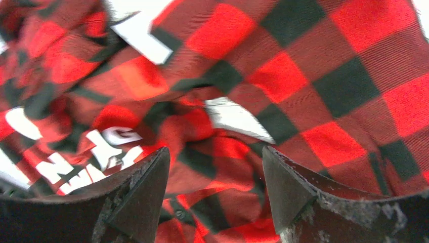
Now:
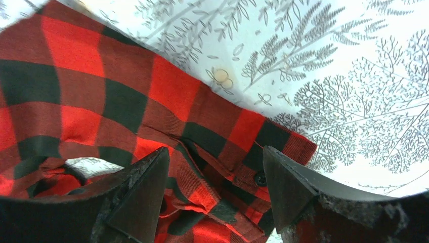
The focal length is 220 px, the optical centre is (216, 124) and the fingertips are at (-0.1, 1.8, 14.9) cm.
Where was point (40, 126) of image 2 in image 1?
[241, 56]
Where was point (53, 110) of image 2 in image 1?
[269, 49]
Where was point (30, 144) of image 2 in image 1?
[218, 65]
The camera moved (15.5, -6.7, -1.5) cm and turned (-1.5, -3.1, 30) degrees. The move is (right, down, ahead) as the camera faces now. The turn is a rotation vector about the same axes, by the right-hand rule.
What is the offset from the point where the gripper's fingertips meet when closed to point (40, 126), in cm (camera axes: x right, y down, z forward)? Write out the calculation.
Same point in image 1: (241, 56)
Lens distortion: small
With the camera's turn undone = (241, 56) rotated by (1.5, 3.1, -30) degrees = (213, 43)
Shift in x = 213 − 40 = 173 px
Pixels from centre = 213 − 216 = -3 px
Depth = (focal length × move right − pixels from centre × move ahead) ÷ shift = (220 × 15.5 − (-3) × (-1.5)) ÷ 173 = (3410 − 4.5) ÷ 173 = 3405.5 ÷ 173 = 19.7 cm
Right of the camera ≈ -16.1 cm
Down from the camera ≈ 0.3 cm
From the fingertips = (right, down, depth) − fingertips = (-16.1, 0.3, 19.7) − (-0.1, 1.8, 14.9) = (-16.0, -1.5, 4.8) cm
Between the fingers? no
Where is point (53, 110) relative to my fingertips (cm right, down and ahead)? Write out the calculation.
Same point in image 1: (269, 49)
Lens distortion: small
With the camera's turn undone = (269, 49) rotated by (1.5, 3.1, -30) degrees = (235, 22)
Shift in x = 235 − 53 = 182 px
Pixels from centre = 235 − 216 = 19 px
Depth = (focal length × move right − pixels from centre × move ahead) ÷ shift = (220 × 15.5 − 19 × (-1.5)) ÷ 182 = (3410 − (-28.5)) ÷ 182 = 3438.5 ÷ 182 = 18.9 cm
Right of the camera ≈ -14.2 cm
Down from the camera ≈ -1.2 cm
From the fingertips = (right, down, depth) − fingertips = (-14.2, -1.2, 18.9) − (-0.1, 1.8, 14.9) = (-14.1, -3.0, 4.0) cm
Between the fingers? no
